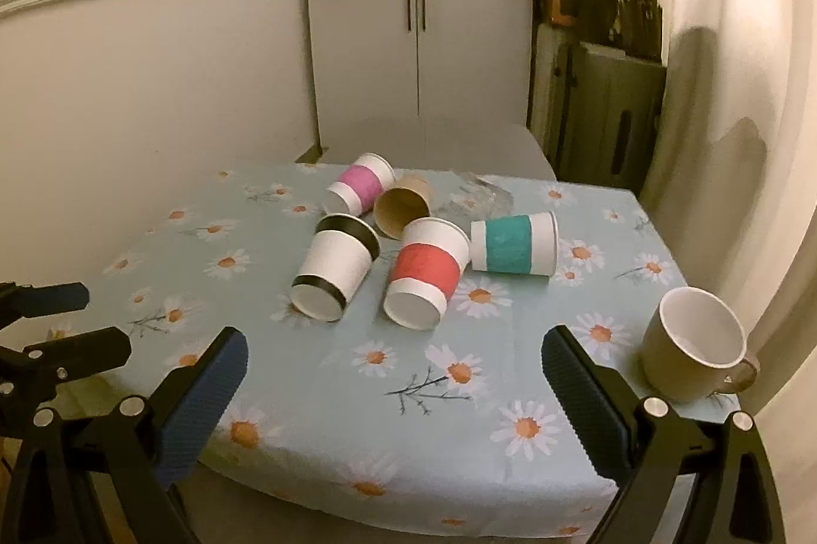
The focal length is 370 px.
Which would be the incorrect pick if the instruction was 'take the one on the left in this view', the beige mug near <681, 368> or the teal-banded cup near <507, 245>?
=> the beige mug
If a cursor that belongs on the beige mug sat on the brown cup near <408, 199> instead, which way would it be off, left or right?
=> left
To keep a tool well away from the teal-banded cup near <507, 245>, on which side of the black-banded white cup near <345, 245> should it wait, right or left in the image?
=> left
